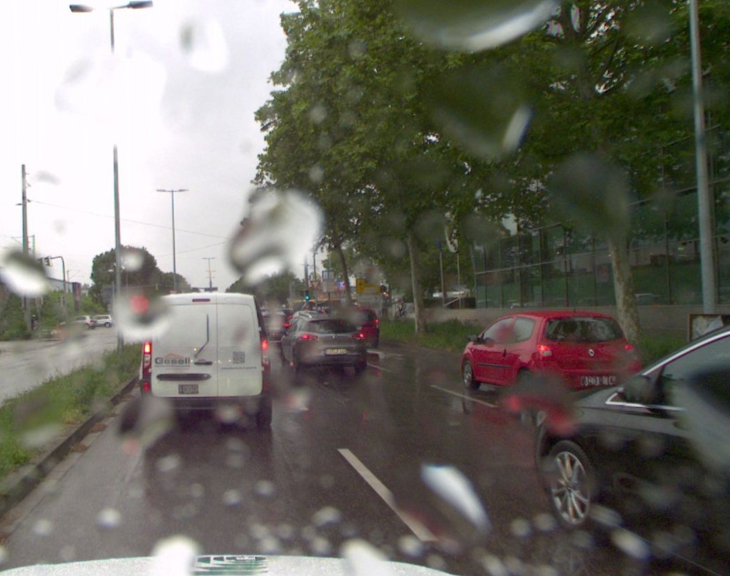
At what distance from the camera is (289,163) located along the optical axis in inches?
1195

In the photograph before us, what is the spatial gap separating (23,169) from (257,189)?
58.9 ft

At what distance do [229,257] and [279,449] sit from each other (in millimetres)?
2413

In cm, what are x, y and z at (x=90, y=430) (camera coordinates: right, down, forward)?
(-354, 179, 793)

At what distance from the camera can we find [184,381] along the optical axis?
8040mm

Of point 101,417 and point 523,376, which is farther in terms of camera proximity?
point 523,376

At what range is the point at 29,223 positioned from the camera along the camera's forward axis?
4703 cm

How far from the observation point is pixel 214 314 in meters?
8.24

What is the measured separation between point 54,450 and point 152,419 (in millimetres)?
1778

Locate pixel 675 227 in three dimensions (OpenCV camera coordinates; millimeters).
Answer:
(14804, -2975, 39042)

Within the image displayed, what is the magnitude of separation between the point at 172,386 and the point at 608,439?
5.19m

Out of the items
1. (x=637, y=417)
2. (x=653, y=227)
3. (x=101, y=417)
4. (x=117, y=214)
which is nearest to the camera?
(x=637, y=417)

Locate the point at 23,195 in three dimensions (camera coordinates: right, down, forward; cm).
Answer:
(-2562, -691, 4567)

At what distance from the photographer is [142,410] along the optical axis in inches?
307

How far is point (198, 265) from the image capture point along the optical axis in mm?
8215

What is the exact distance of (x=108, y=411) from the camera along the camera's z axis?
9.26 m

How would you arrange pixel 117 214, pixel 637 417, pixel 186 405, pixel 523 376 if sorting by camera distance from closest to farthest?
pixel 637 417, pixel 186 405, pixel 523 376, pixel 117 214

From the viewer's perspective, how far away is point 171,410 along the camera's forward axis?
8028 millimetres

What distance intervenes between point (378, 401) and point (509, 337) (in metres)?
30.6

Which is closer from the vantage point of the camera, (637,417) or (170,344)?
(637,417)

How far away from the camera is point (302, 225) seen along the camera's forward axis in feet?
160

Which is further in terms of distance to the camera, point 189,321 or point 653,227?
point 653,227

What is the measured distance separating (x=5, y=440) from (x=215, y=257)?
342 centimetres
